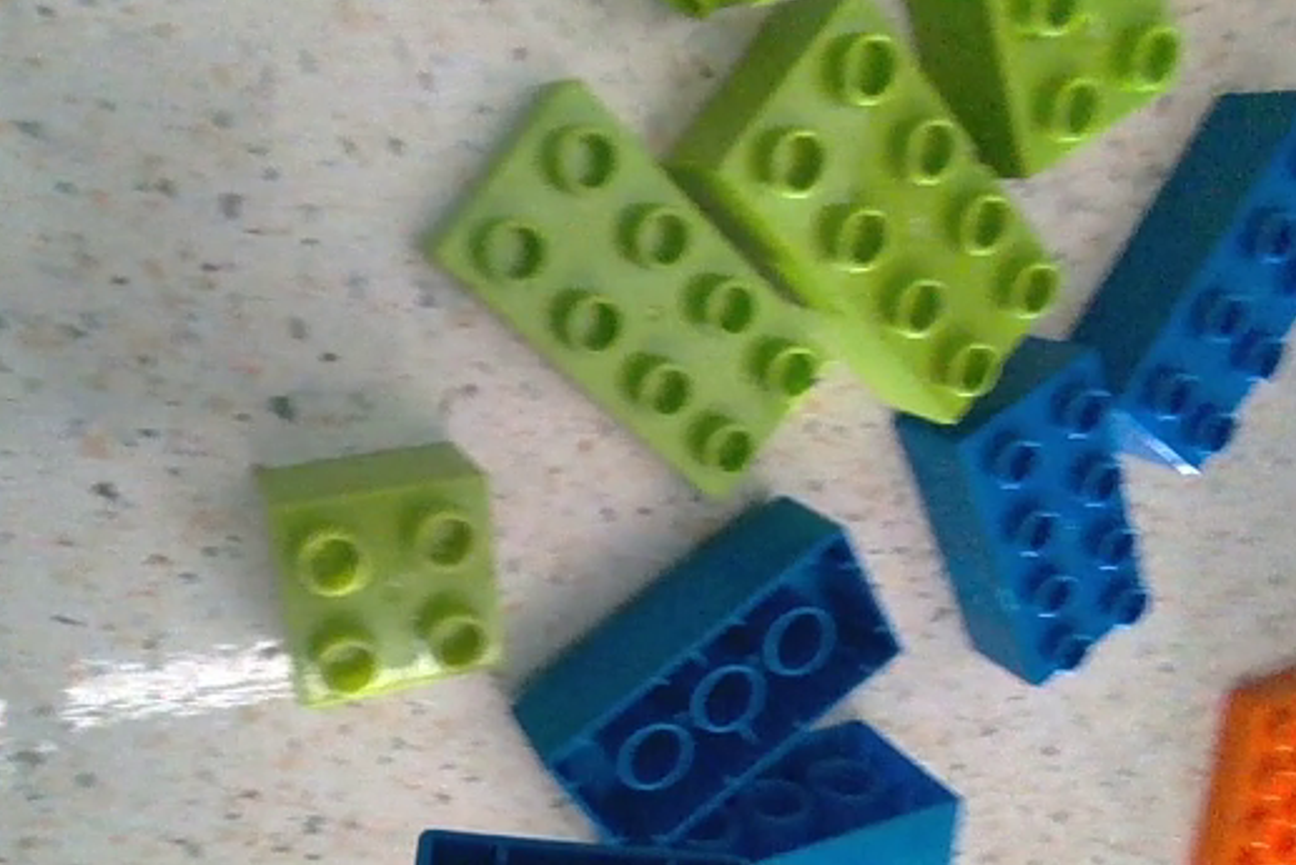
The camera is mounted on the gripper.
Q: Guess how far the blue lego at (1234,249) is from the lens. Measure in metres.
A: 0.175 metres
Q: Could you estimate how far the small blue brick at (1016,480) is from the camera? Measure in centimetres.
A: 17.4 centimetres
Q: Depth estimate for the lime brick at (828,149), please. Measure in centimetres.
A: 13.6 centimetres
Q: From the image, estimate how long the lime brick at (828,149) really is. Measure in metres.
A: 0.064 metres
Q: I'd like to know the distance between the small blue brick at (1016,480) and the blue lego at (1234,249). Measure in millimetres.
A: 59 millimetres
